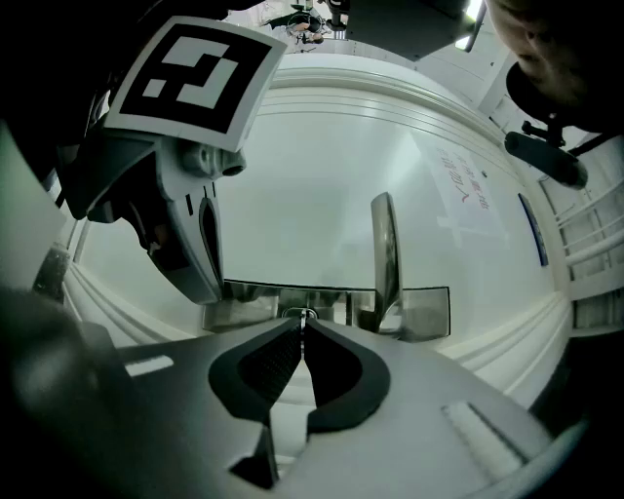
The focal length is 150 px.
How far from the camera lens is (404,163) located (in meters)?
0.244

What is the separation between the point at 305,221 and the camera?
0.205 metres

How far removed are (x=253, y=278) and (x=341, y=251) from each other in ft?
0.393

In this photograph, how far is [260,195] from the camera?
8.75 inches

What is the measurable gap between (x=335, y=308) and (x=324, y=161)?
0.793ft

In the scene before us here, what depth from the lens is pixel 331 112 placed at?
1.034 ft

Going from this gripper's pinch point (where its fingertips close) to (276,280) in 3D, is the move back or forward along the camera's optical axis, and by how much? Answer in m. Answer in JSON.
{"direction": "forward", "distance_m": 0.072}

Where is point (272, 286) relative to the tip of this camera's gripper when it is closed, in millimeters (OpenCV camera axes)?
(-40, -4, 66)

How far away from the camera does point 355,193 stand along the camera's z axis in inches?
8.63

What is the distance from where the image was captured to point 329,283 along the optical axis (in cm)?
17.6

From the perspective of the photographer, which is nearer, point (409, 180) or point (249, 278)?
point (249, 278)

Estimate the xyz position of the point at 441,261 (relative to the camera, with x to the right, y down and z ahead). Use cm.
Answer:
(19.7, 2.4, 17.9)

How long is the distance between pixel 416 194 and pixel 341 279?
20.3 cm

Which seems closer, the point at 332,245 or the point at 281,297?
the point at 281,297

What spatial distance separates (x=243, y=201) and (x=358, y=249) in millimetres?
191

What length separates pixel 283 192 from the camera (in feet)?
0.730

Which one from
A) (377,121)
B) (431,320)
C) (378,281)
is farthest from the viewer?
(377,121)

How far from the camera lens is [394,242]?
4.58 inches

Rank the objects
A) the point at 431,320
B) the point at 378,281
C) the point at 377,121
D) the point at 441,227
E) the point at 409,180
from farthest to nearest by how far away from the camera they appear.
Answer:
1. the point at 377,121
2. the point at 409,180
3. the point at 441,227
4. the point at 431,320
5. the point at 378,281

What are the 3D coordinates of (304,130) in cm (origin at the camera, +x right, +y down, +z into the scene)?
(-1.4, -26.4, 28.4)

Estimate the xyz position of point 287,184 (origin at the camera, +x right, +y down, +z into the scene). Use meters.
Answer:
(-0.039, -0.100, 0.228)

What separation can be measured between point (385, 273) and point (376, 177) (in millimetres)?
189

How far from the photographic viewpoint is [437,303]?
6.14 inches

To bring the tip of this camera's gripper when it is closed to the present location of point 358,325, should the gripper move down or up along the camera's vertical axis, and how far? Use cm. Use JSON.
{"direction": "down", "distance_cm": 3.3}

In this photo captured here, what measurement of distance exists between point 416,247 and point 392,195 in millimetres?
92

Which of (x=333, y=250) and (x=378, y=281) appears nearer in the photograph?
(x=378, y=281)

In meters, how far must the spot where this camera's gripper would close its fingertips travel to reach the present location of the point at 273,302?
0.067
